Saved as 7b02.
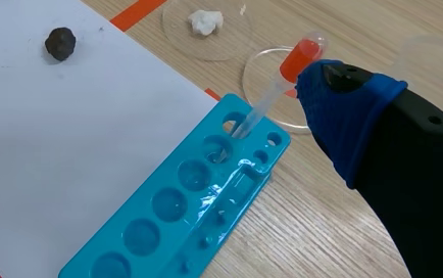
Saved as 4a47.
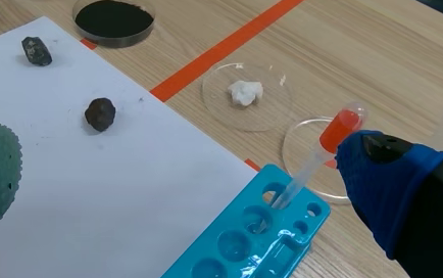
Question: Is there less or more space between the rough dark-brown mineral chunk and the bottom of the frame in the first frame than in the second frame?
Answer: More.

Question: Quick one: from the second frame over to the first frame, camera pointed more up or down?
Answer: Down.

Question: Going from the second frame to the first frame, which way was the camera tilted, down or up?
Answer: Down.

